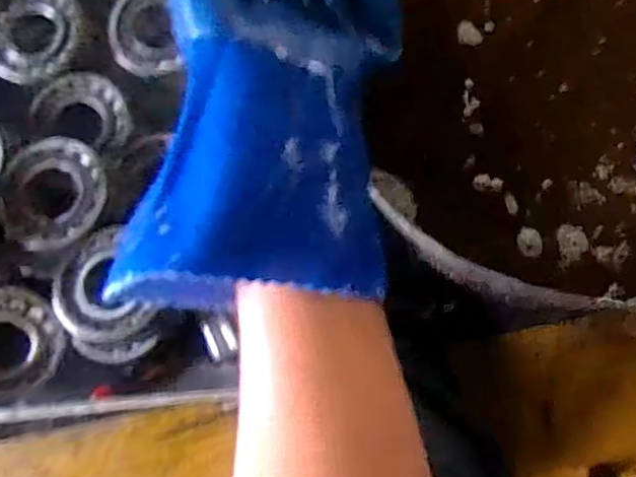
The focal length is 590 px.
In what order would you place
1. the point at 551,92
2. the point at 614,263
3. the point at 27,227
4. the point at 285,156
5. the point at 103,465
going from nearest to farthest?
1. the point at 285,156
2. the point at 614,263
3. the point at 551,92
4. the point at 27,227
5. the point at 103,465

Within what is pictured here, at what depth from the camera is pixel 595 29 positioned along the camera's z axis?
0.492 m

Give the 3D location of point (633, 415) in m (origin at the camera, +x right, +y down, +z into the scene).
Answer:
(0.418, 0.239, 0.723)

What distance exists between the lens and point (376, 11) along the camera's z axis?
320mm

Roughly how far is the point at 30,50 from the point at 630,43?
2.194 feet

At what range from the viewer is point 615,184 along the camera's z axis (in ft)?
1.512

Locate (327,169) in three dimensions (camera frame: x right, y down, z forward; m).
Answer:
(0.006, -0.032, 0.277)

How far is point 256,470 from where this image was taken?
0.903 feet

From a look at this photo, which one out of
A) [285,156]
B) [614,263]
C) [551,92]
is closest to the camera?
[285,156]

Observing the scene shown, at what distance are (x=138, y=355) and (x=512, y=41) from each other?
1.688ft

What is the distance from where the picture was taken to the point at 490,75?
502 millimetres

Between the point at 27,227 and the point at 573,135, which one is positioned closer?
the point at 573,135

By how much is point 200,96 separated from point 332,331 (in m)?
0.116

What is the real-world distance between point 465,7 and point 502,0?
3.5cm

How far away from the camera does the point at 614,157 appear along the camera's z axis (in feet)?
1.540

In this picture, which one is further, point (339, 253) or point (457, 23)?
point (457, 23)

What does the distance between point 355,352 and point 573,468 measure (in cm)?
60.9

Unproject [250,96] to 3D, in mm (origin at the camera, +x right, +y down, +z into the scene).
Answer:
(-27, -62, 271)

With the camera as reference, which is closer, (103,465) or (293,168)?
(293,168)

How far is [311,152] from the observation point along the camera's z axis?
0.903 feet

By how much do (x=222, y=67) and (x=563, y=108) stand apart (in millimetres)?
336

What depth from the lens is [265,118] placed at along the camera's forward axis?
27.1cm

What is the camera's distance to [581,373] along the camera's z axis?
0.754 metres
